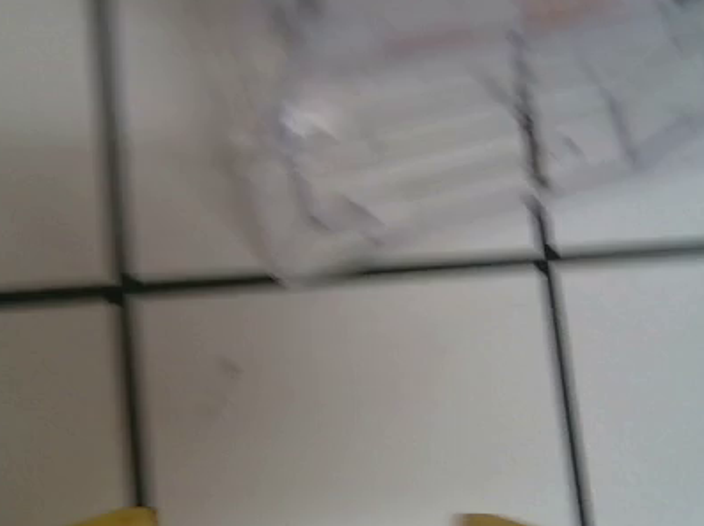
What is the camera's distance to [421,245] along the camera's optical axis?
0.532 ft

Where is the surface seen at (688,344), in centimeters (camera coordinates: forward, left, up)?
(18.3, -8.5, -2.1)

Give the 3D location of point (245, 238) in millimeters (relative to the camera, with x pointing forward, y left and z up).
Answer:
(149, 23, 5)

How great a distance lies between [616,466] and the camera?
0.17 meters

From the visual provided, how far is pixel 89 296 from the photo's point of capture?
0.14m

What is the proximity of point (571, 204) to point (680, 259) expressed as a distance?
0.03 m

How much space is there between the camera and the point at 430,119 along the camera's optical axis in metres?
0.17

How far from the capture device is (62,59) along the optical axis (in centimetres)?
14.2

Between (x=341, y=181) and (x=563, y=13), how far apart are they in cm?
7.8

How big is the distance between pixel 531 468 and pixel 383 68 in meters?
0.10

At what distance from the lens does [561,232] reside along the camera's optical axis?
0.18 metres

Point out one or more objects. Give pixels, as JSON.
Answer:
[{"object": "clear tray", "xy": [477, 94]}]

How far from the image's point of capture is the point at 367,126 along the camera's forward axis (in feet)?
0.53

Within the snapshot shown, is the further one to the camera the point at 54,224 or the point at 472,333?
the point at 472,333

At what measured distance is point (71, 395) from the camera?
13.2 cm

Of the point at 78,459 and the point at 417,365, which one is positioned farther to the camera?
the point at 417,365

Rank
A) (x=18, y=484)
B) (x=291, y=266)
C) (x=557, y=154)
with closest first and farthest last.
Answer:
1. (x=18, y=484)
2. (x=291, y=266)
3. (x=557, y=154)

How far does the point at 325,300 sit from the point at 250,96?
1.88 inches
